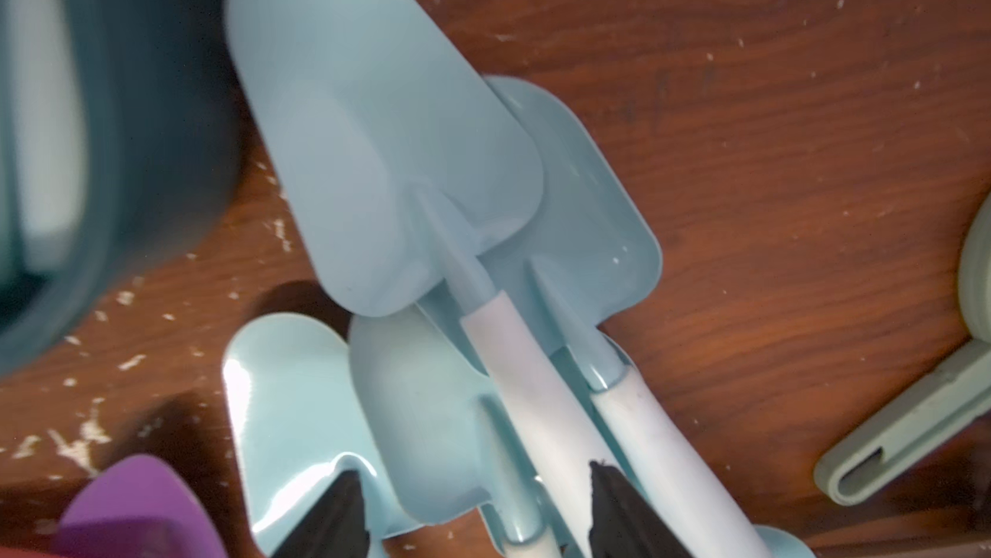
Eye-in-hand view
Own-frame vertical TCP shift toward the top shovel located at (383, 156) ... Up
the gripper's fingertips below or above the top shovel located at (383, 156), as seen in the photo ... Below
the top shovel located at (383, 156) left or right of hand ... Left
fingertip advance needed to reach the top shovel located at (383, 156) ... 0.068 m
